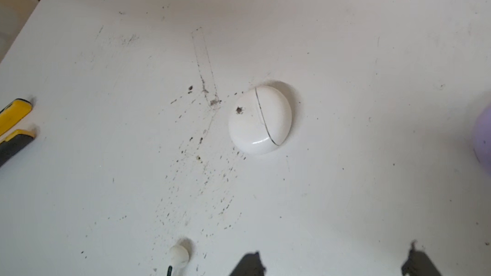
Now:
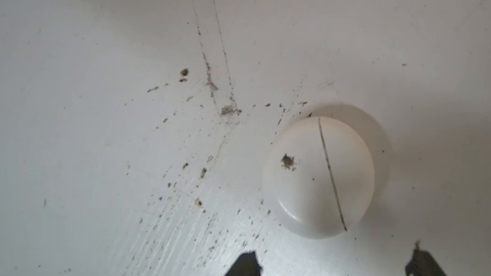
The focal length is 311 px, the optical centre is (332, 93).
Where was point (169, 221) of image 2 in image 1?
[181, 173]
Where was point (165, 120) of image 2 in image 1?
[180, 116]
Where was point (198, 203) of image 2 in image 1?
[198, 158]
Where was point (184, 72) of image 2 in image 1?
[190, 88]
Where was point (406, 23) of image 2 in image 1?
[307, 31]
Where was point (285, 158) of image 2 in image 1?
[238, 108]
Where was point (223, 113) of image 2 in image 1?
[211, 104]
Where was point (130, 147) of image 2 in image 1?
[161, 136]
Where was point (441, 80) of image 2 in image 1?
[328, 56]
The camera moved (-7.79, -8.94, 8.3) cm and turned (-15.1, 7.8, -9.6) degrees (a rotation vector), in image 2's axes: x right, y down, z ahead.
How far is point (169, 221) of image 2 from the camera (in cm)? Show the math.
Same point in image 1: (181, 173)
Lens distortion: small, but non-square pixels can throw off triangulation
Depth ≈ 15.7 cm
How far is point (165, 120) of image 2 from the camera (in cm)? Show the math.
Same point in image 1: (180, 116)
Lens distortion: small
With the camera's turn undone = (180, 116) rotated by (15.1, -7.8, 9.6) degrees = (123, -1)
Disparity in y = -1 - 120 = -121 px
Pixels from centre = -1 - 93 = -94 px
Depth = (focal length · move down - pixels from centre · move ahead) / disparity = (311 · (-8.94) - (-94) · 8.3) / (-121) = (-2780.34 - (-780.2)) / (-121) = -2000.14 / (-121) = 16.5 cm
